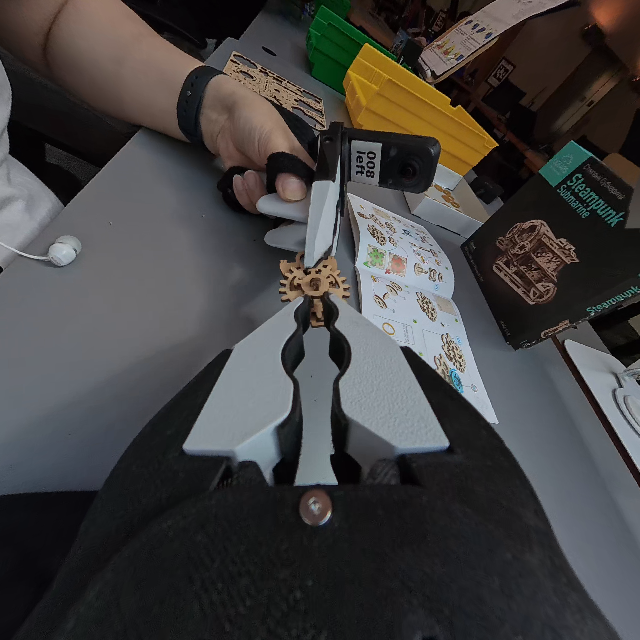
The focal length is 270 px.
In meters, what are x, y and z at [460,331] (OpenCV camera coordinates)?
(0.162, 0.014, 0.309)

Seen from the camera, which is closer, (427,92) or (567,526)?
(567,526)

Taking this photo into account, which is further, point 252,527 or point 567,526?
point 567,526

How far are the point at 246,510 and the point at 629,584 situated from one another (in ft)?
1.179

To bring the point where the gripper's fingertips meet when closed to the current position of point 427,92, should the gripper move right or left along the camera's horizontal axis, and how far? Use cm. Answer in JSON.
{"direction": "right", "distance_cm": 25.4}

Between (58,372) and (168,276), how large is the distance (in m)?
0.085

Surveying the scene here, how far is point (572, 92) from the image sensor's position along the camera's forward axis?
418.0 cm

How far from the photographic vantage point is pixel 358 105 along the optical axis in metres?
0.499

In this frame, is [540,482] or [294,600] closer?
[294,600]

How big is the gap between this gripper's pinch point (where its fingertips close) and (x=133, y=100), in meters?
0.282

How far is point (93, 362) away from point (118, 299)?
0.043 meters

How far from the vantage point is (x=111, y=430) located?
0.445 feet

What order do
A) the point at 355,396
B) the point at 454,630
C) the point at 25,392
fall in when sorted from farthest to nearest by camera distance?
the point at 25,392 > the point at 355,396 > the point at 454,630

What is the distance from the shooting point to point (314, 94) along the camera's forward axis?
558mm

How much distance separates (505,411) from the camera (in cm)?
26.9

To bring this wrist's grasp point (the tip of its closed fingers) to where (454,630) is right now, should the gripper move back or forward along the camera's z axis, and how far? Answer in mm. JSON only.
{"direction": "back", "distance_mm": 116}

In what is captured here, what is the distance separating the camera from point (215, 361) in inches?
3.55

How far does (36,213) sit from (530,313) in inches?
19.12

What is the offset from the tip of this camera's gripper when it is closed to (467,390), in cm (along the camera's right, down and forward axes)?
(14.6, 8.3, 11.0)

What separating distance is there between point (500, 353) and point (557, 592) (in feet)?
1.092

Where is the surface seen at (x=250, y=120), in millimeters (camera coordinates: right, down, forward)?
(-58, -167, 224)

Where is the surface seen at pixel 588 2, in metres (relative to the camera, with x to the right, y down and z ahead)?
(3.929, -4.636, 3.925)

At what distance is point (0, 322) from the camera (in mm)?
141

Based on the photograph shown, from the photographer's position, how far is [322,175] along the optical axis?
18.5cm

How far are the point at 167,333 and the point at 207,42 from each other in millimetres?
1177

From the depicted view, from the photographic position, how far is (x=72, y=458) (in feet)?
0.408

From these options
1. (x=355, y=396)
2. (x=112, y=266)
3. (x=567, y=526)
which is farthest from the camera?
(x=567, y=526)
